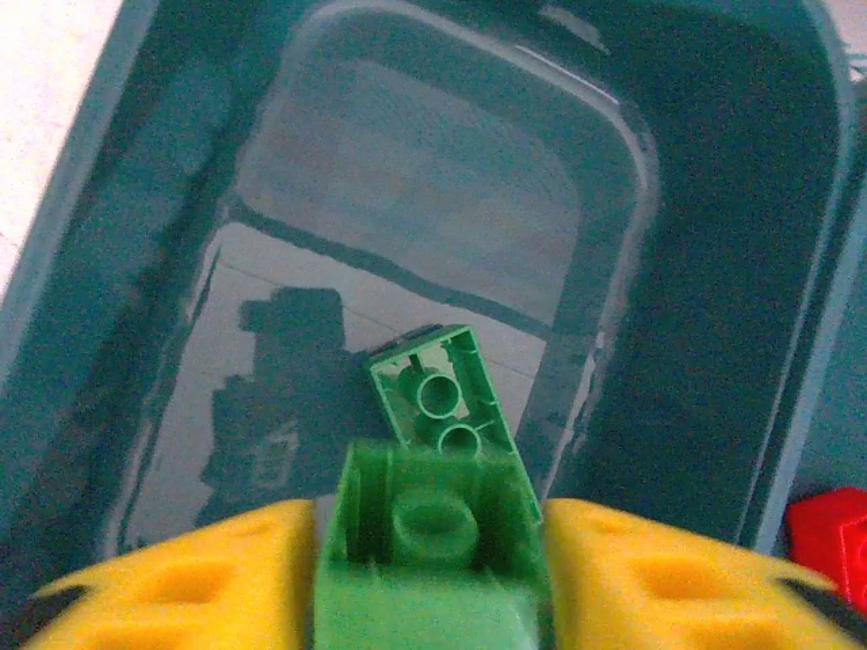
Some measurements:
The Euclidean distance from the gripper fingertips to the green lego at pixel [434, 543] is 0.4 centimeters.
